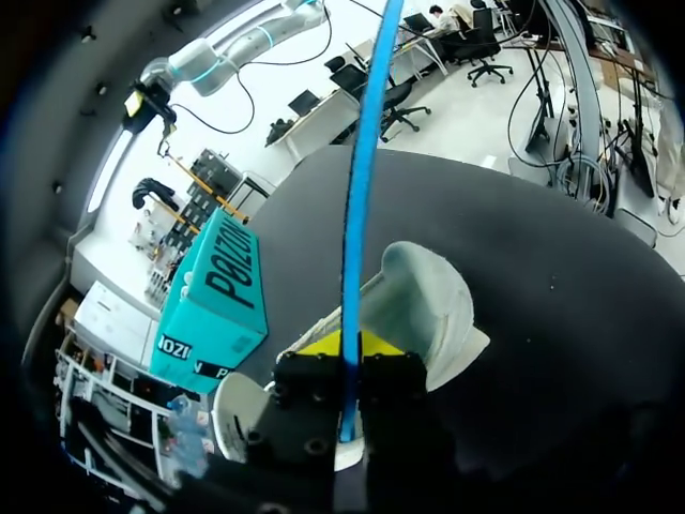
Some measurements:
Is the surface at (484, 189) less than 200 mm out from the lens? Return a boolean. false
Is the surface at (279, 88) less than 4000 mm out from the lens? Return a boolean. true
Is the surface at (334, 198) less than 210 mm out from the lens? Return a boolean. false
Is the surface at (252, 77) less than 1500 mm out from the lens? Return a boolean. false
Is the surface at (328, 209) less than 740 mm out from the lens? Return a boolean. true
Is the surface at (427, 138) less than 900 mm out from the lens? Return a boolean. false
